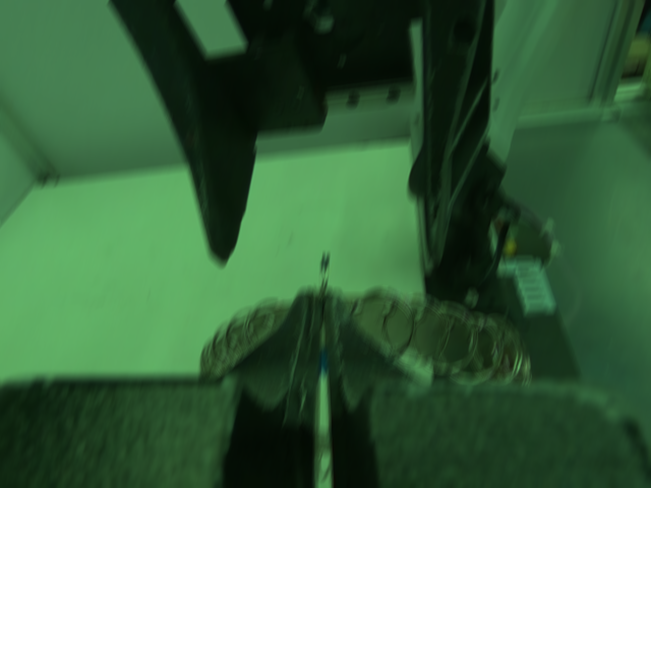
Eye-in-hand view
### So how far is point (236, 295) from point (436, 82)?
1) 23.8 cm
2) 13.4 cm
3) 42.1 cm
3)

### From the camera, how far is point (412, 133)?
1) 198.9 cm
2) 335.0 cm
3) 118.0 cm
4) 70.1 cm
4)

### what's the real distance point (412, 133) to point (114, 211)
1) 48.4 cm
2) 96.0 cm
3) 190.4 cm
1)

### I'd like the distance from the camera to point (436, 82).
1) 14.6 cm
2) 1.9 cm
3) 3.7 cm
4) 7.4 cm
1)

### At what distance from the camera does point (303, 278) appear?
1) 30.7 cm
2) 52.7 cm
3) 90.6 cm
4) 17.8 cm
2)

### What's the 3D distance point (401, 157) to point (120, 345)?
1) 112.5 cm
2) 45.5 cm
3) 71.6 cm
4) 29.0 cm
2)

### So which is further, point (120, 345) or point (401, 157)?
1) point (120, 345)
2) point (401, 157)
2)

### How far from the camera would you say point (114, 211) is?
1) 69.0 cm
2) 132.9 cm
1)

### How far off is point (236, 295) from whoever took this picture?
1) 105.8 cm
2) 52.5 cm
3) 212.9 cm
2)

